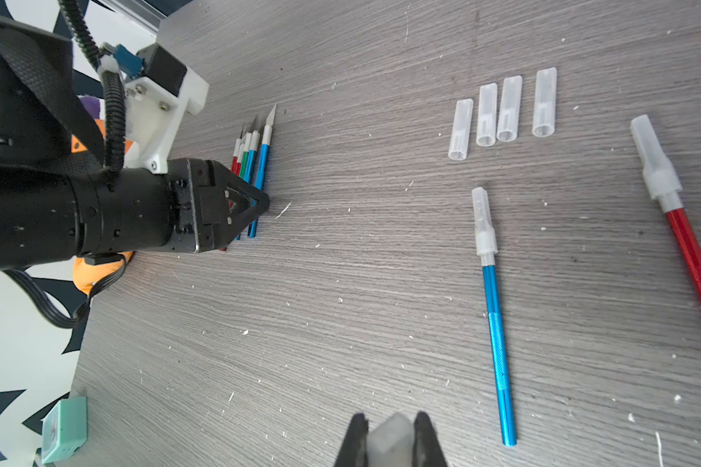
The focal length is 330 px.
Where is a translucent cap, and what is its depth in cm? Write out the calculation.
Pixel: (660, 176)
Edges: (636, 117), (673, 209)
Size in pixels = √((673 - 636)² + (209 - 117)²) = 99 px
True size ≈ 4.8 cm
Depth = focal length · true size / size in pixels = 330 · 4.8 / 99 = 16.0 cm
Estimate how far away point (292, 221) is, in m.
0.324
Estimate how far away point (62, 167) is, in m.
0.186
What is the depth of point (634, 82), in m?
0.190
